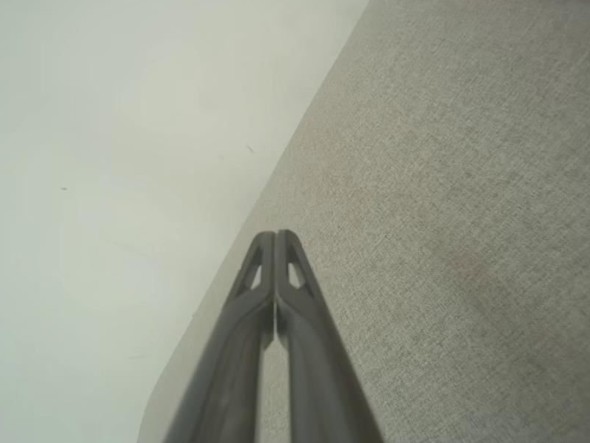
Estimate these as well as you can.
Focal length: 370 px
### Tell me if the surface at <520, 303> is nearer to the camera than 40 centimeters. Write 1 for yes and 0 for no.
1

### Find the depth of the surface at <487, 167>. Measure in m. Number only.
0.186

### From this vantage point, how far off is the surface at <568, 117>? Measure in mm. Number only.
159

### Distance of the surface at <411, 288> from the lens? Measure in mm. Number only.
201

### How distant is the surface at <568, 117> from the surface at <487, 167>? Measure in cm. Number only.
3.9

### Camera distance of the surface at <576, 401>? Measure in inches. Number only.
4.8

